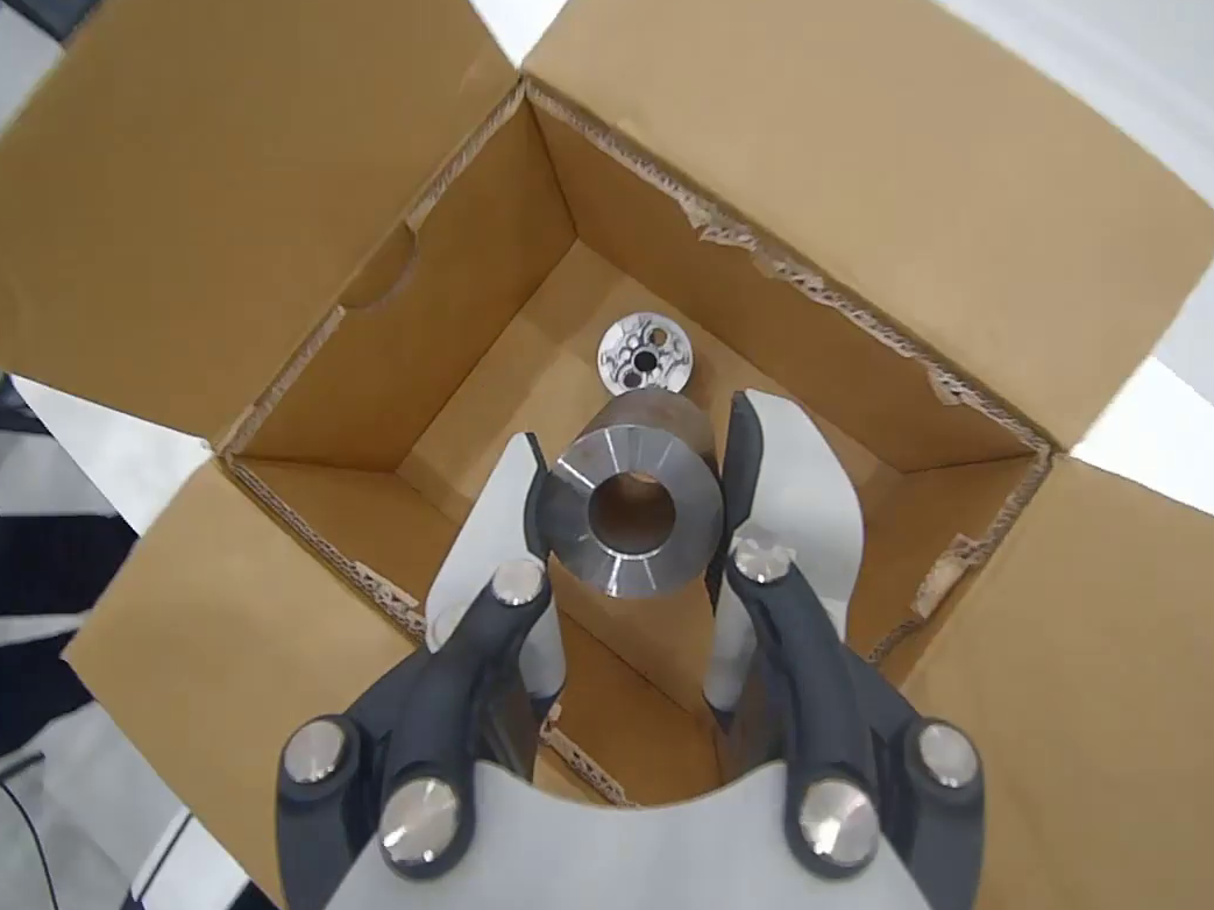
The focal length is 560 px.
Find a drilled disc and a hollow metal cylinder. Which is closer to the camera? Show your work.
Drilled disc: pixel (645, 361), depth ≈ 35.6 cm
Hollow metal cylinder: pixel (632, 514), depth ≈ 11.3 cm
Comparison: 11.3 < 35.6
Closer: hollow metal cylinder
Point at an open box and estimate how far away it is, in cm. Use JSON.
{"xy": [811, 146], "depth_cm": 24.4}
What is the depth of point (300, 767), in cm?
6.7
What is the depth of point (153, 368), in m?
0.218
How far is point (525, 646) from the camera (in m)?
0.085
